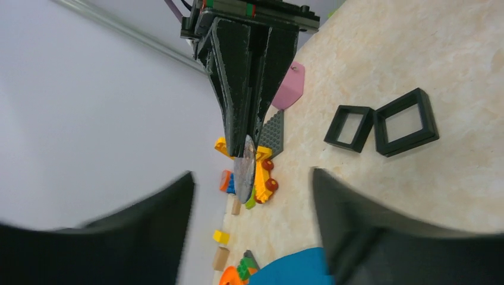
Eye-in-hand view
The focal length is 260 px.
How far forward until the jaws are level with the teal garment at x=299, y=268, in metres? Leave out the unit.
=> 0.016
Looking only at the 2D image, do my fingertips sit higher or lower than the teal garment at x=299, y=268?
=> higher
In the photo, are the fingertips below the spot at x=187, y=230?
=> no
